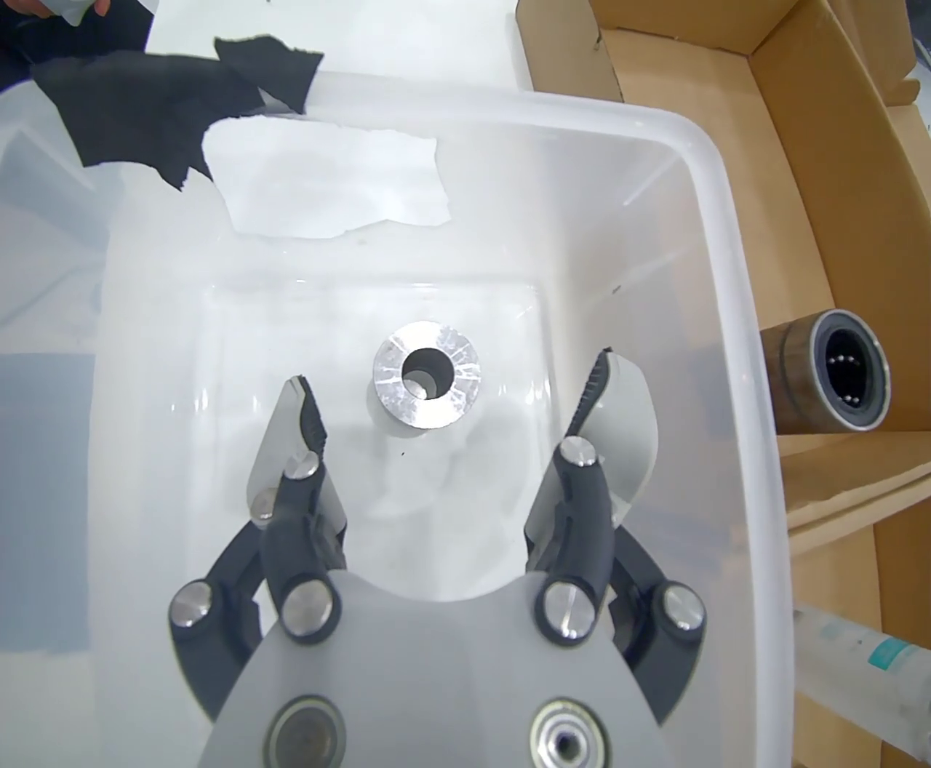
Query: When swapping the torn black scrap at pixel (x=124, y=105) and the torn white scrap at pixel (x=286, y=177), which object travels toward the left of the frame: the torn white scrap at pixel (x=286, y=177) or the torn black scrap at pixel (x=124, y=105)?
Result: The torn white scrap
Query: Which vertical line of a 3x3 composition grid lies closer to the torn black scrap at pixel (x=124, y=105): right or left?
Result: Left
